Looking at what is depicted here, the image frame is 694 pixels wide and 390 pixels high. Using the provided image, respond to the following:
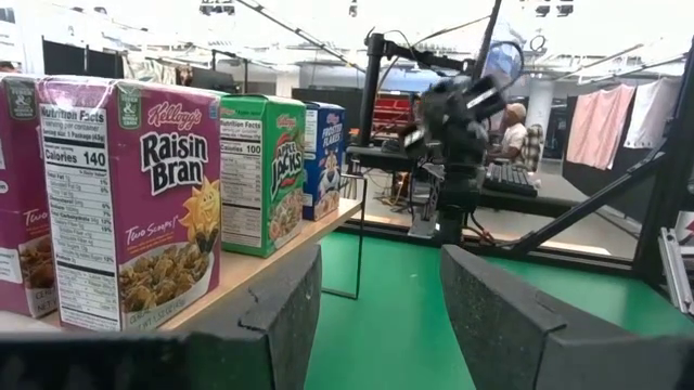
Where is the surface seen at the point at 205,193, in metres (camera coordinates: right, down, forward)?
(-0.083, -0.003, 0.202)

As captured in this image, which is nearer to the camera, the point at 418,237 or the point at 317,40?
the point at 418,237

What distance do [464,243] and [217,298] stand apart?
0.619m

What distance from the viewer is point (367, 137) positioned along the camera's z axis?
1.299 meters

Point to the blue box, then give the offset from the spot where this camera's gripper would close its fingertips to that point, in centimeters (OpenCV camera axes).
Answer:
(323,153), offset (-3.8, -6.7, 26.2)

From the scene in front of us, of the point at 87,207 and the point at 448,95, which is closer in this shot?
the point at 87,207

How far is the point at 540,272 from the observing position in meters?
0.653

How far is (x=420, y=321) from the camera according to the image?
0.471 m

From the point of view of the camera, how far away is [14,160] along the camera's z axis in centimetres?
16.1

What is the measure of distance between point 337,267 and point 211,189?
43.3cm

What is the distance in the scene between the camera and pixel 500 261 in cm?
69.6

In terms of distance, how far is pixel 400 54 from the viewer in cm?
126.4

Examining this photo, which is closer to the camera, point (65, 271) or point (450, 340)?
point (65, 271)

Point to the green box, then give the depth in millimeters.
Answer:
[261, 174], 258 millimeters

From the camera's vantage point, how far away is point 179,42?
4957mm

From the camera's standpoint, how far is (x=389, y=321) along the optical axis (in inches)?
18.35

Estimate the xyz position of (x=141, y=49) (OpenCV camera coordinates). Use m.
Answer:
(-3.001, -2.148, 5.007)

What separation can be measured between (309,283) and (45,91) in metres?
0.148

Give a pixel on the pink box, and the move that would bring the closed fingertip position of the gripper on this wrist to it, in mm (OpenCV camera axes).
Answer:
(136, 206), offset (-106, -15, 48)

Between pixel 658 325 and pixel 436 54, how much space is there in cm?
111.1
